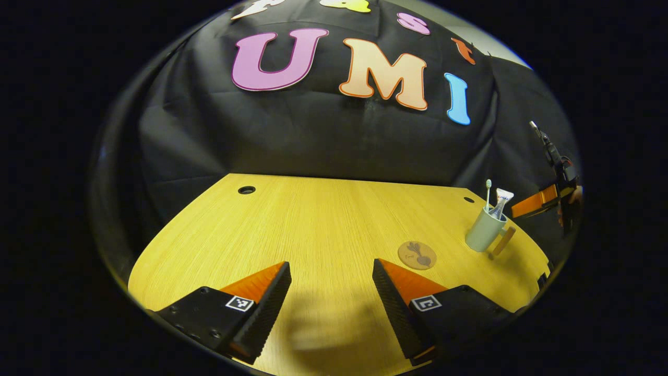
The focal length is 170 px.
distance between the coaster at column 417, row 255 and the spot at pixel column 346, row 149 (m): 0.424
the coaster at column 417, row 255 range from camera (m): 0.274
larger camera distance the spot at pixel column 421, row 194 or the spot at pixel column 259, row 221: spot at pixel column 421, row 194
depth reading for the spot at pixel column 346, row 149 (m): 0.545
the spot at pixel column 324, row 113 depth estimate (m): 0.468
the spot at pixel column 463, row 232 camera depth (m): 0.344
